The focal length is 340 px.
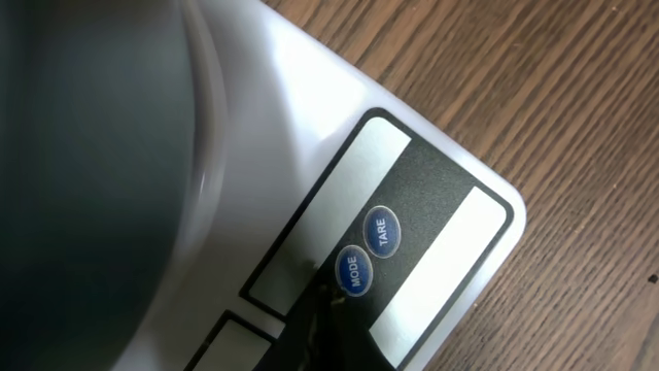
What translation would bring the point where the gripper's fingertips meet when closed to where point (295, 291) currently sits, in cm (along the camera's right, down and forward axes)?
(-1.0, -0.2, 0.4)

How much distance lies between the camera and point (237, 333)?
0.327 ft

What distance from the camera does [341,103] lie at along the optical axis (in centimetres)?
9.6

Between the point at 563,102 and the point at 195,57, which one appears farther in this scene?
the point at 563,102

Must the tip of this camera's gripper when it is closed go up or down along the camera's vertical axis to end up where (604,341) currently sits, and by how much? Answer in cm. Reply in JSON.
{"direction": "down", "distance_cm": 2.1}

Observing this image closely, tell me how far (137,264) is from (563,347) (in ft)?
0.470

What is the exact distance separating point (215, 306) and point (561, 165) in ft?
0.401

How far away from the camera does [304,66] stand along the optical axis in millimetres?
96

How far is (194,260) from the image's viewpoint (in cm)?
9.7

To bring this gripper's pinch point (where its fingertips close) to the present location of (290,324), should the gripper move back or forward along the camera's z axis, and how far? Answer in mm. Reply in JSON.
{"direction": "back", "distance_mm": 24}

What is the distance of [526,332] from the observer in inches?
4.59

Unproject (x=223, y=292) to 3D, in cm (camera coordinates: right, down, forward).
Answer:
(-3.2, 3.1, 9.9)

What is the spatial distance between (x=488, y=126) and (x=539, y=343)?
78 mm

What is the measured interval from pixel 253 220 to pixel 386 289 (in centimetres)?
4.5

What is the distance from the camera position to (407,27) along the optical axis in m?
0.115

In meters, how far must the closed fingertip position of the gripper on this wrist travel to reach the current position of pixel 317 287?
0.006

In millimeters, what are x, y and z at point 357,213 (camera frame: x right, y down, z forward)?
(8, 8, 98)

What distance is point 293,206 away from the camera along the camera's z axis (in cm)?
9.7

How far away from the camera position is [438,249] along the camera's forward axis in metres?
0.101

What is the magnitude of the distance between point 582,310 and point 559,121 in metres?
0.066

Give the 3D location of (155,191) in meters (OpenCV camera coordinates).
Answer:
(-0.049, 0.001, 0.094)

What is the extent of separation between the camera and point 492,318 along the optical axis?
0.384 feet

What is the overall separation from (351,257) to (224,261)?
3.7 cm

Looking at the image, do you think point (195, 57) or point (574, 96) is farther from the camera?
point (574, 96)
